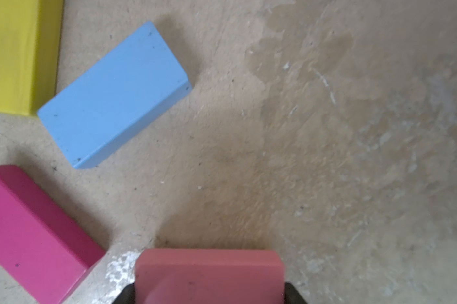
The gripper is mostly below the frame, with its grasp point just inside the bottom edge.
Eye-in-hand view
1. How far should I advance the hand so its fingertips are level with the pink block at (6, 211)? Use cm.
1.5 cm
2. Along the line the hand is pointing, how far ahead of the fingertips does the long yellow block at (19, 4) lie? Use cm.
5.0 cm
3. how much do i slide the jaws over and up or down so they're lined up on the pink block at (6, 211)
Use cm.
left: 8.8 cm, then up: 3.0 cm
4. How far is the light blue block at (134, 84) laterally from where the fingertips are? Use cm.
left: 3.1 cm
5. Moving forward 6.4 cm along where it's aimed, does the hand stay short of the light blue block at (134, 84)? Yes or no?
no
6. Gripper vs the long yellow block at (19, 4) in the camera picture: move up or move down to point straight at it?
up
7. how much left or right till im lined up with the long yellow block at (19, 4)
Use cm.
left: 8.1 cm
